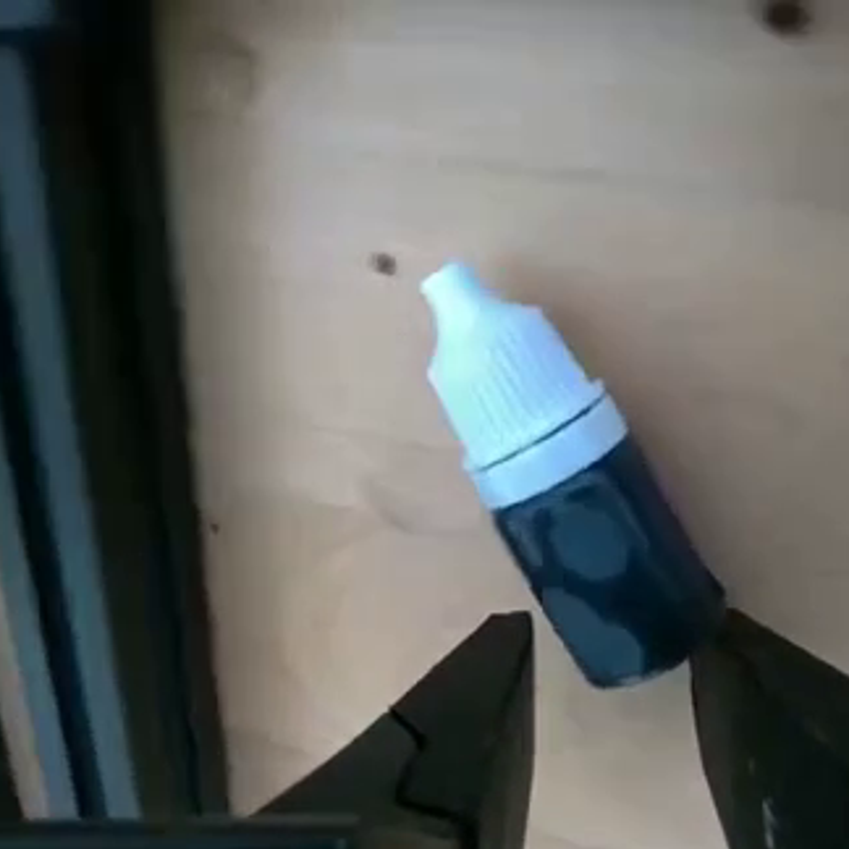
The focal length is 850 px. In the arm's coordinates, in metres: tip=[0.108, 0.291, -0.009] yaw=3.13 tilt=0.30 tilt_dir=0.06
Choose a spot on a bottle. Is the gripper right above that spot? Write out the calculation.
Bottle: at (622, 585)
Where the gripper would land: (607, 628)
Error right in the image ~ 0.004 m
Error up in the image ~ 0.014 m
Image right, in the arm's axes = (cos(yaw), sin(yaw)) = (cos(3.13), sin(3.13)) = (-1.000, 0.012)
Image up, in the arm's axes = (-sin(yaw), cos(yaw)) = (-0.012, -1.000)
Move = error right * image right + error up * image up = 0.004 * (-1.000, 0.012) + 0.014 * (-0.012, -1.000) = (-0.004, -0.014) m
New position = tip + move = (0.108, 0.291) + (-0.004, -0.014) = (0.104, 0.277) m
Distance to move = sqrt((-0.004)**2 + (-0.014)**2) = 0.015 m
Lined up (within 0.02 m)? 0.015 < 0.02, so yes
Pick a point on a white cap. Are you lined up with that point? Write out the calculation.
White cap: at (512, 383)
Where the gripper would land: (607, 628)
Error right in the image ~ -0.008 m
Error up in the image ~ 0.035 m
Image right, in the arm's axes = (cos(yaw), sin(yaw)) = (cos(3.13), sin(3.13)) = (-1.000, 0.012)
Image up, in the arm's axes = (-sin(yaw), cos(yaw)) = (-0.012, -1.000)
Move = error right * image right + error up * image up = -0.008 * (-1.000, 0.012) + 0.035 * (-0.012, -1.000) = (0.008, -0.035) m
New position = tip + move = (0.108, 0.291) + (0.008, -0.035) = (0.116, 0.256) m
Distance to move = sqrt(0.008**2 + (-0.035)**2) = 0.036 m
Lined up (within 0.02 m)? 0.036 >= 0.02, so no
